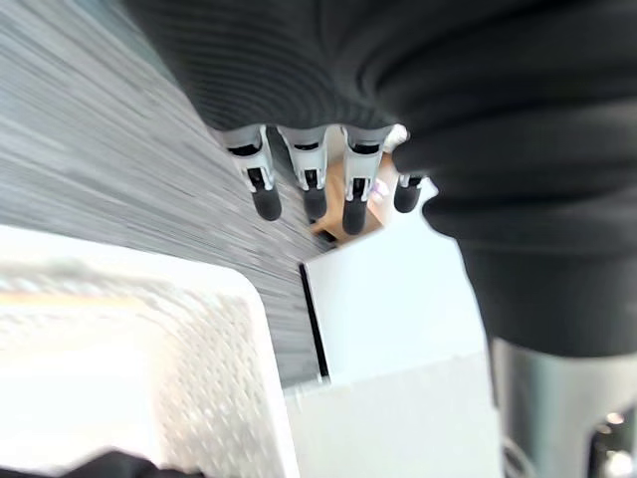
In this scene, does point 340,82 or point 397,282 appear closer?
point 340,82

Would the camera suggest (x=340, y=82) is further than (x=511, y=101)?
Yes

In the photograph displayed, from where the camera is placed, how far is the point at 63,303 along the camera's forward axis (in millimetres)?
251

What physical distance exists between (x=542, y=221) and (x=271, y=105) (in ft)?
0.24

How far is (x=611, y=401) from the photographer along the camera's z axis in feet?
0.22

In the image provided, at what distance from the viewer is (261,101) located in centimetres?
8.5

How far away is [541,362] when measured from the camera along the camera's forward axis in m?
0.07

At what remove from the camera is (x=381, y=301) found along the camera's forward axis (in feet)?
5.09

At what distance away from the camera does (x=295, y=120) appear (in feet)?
0.31

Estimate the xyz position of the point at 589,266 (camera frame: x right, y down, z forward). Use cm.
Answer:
(4.9, 0.3, 5.7)

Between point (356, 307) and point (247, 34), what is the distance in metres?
1.58

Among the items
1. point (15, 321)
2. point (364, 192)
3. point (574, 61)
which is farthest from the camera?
point (15, 321)

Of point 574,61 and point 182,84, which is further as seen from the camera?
point 182,84

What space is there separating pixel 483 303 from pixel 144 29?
0.352 ft

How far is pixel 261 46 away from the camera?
6.7 centimetres

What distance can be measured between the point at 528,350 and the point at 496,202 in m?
0.04

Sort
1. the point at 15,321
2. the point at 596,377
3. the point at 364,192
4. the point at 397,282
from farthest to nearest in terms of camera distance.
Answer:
the point at 397,282
the point at 15,321
the point at 364,192
the point at 596,377

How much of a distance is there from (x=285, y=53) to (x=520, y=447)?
11.2cm

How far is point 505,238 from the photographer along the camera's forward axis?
0.201ft

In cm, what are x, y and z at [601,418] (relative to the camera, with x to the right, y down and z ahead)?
(6.2, 3.9, 6.8)

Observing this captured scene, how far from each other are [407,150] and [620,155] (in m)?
0.04

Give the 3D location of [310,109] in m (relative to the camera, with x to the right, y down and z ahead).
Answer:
(-0.005, -0.040, 0.086)

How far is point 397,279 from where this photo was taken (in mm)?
1546
